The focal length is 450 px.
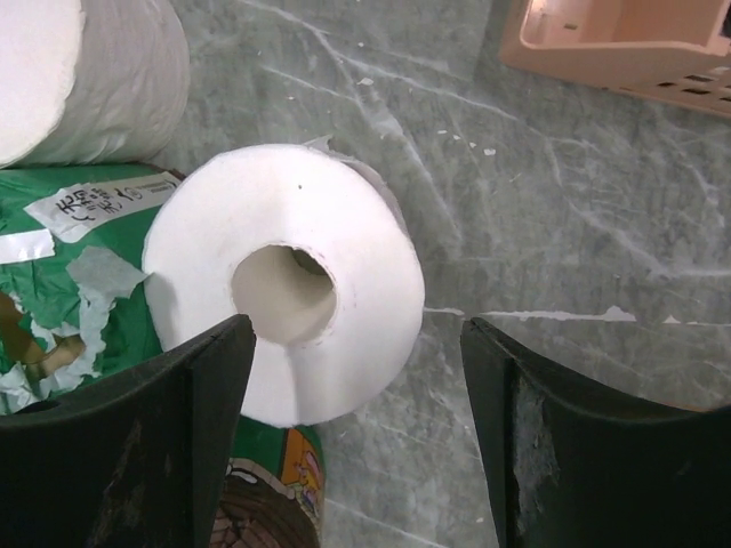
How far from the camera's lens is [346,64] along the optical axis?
0.837 feet

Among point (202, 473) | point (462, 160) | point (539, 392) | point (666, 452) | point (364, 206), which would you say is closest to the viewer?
point (666, 452)

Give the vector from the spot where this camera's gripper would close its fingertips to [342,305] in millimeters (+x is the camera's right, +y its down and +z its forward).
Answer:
(-9, -4, 16)

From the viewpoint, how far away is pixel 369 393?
0.580 feet

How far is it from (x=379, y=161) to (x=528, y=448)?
0.209m

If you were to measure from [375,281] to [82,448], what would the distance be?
0.360 ft

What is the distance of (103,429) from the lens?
2.79 inches

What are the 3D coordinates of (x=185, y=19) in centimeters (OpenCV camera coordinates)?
(-10.6, -14.1, 25.0)

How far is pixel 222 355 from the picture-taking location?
0.406 feet

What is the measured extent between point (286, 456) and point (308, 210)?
0.514 feet

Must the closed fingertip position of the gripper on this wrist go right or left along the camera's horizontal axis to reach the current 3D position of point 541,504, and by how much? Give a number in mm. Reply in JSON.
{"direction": "right", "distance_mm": 33}

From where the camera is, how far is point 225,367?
12.6cm

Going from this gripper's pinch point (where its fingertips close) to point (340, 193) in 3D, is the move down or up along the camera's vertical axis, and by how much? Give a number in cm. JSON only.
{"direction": "up", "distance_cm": 4.4}

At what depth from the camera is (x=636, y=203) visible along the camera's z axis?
0.898ft

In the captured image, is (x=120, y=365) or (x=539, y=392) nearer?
(x=539, y=392)

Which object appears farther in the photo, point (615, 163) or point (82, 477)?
point (615, 163)

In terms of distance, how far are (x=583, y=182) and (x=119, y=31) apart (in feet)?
0.827

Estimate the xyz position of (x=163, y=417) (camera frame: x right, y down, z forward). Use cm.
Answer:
(-4.3, 3.0, 9.0)

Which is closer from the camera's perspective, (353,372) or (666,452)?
(666,452)

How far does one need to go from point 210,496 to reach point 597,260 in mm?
257

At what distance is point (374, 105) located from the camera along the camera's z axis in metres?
0.260

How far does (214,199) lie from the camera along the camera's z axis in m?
0.157

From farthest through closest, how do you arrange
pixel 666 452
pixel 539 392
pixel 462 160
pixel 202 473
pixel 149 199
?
1. pixel 462 160
2. pixel 149 199
3. pixel 202 473
4. pixel 539 392
5. pixel 666 452

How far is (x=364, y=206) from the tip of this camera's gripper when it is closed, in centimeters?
4.0

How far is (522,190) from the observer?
272 millimetres

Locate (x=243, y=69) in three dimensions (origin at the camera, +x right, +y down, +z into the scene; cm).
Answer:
(-7.5, -11.6, 25.6)

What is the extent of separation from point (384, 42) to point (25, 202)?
0.191m
